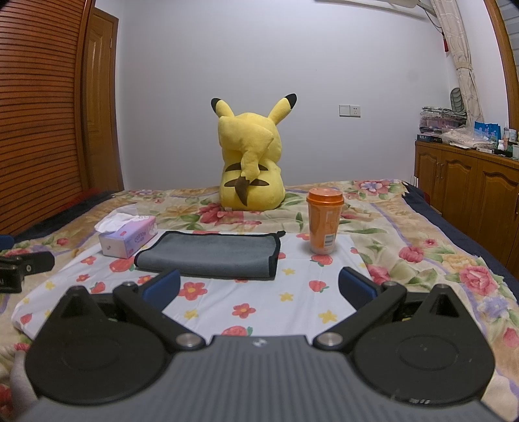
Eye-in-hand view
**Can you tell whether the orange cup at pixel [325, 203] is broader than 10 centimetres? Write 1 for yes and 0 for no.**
0

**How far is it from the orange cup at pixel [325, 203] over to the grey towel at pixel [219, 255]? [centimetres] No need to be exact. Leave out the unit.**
25

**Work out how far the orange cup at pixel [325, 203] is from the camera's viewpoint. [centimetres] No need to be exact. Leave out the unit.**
48

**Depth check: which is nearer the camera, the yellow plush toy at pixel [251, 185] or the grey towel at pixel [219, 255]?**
grey towel

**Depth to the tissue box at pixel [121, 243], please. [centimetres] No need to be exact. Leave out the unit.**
50

